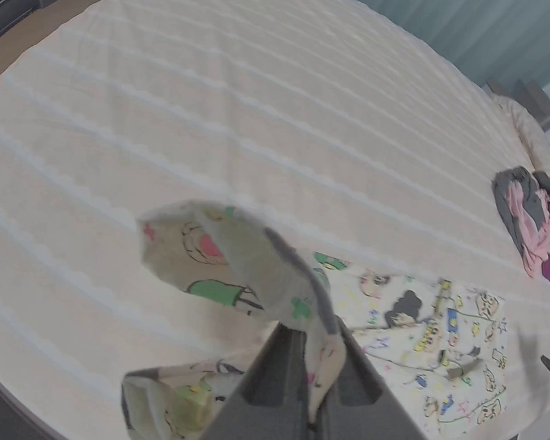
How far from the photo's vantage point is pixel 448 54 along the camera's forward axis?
912mm

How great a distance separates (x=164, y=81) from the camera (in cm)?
29.7

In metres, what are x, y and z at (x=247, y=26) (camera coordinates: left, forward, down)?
(0.073, 0.402, -0.410)

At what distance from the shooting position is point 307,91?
1.210 feet

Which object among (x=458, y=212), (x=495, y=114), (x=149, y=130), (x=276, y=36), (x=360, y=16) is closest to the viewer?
(x=149, y=130)

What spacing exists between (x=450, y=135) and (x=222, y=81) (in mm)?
553

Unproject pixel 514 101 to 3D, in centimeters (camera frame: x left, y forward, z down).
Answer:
(-129.4, 75.4, -62.7)

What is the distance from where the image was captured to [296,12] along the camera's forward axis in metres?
0.49

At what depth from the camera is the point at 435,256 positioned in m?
0.31

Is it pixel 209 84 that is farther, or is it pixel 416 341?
pixel 209 84

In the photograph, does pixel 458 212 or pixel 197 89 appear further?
pixel 458 212

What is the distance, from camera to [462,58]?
893 mm

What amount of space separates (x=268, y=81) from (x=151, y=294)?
34.8 cm

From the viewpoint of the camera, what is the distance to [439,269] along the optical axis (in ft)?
1.00

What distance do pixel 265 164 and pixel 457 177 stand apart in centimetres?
42.6

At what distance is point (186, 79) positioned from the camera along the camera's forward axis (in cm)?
30.9

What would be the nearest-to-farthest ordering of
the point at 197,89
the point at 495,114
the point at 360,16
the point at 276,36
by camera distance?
the point at 197,89 → the point at 276,36 → the point at 360,16 → the point at 495,114

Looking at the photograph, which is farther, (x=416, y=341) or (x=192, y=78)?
(x=192, y=78)

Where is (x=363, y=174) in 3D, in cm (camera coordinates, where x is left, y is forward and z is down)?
(-13.4, 33.2, -6.8)

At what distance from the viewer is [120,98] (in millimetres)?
269

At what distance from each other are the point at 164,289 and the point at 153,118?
212 mm

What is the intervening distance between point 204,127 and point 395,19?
1335 millimetres

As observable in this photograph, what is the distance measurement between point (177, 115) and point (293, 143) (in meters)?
0.16
